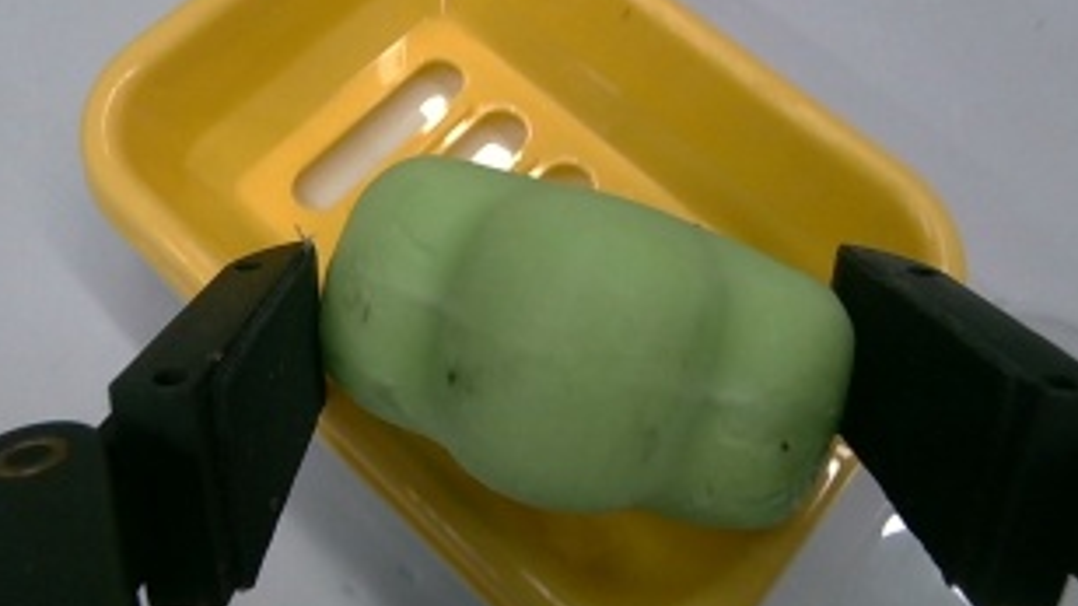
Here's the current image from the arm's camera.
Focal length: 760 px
the green soap bar seen at 617,359 major axis length - 6 cm
